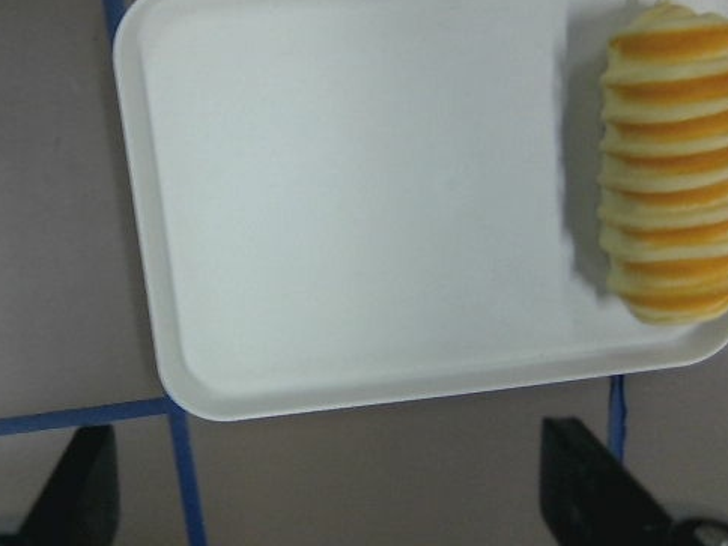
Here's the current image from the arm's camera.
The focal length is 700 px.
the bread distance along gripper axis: 16.0 centimeters
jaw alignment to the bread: right by 17.1 centimeters, up by 3.7 centimeters
